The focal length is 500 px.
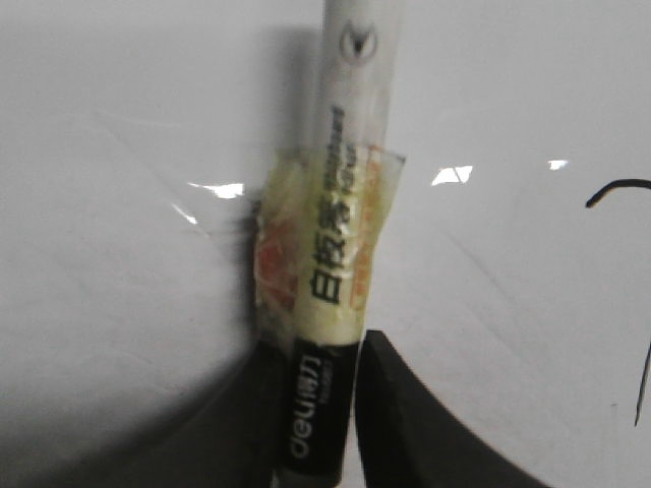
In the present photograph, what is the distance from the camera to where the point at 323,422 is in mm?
107

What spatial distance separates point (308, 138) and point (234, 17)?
3.1 cm

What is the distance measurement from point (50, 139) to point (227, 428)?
0.233ft

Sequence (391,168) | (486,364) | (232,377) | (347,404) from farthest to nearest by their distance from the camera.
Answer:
(486,364)
(391,168)
(347,404)
(232,377)

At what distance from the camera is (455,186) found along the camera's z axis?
13.9 centimetres

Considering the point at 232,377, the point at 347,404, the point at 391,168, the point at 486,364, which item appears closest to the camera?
the point at 232,377

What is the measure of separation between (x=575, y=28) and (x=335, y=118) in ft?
0.285

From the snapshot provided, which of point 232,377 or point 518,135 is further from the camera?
point 518,135

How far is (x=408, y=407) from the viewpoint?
0.091m

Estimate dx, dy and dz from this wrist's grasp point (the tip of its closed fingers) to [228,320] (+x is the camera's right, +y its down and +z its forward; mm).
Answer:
(-24, -9, 6)

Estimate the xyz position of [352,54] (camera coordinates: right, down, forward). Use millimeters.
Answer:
(5, -33, 99)

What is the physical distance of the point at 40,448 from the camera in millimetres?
113

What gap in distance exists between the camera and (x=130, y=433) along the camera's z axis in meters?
0.119

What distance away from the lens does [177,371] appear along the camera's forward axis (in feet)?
0.397

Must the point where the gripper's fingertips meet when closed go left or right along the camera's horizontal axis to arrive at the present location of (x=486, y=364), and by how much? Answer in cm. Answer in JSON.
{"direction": "right", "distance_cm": 4.9}

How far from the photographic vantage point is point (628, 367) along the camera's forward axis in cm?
16.9

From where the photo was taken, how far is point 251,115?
0.117 m

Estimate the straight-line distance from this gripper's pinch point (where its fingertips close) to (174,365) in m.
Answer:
0.036

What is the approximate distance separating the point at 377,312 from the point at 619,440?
0.106 m

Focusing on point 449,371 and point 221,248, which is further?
point 449,371

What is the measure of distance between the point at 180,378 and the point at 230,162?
0.053 metres

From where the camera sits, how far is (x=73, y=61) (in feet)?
0.343

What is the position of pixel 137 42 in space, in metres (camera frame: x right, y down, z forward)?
(-0.040, -0.039, 0.108)

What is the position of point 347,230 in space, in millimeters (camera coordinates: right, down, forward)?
(4, 1, 102)

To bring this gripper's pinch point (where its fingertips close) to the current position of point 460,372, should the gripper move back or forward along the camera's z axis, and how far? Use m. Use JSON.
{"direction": "forward", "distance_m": 0.032}

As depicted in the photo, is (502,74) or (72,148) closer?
(72,148)

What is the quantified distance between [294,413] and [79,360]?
1.98 inches
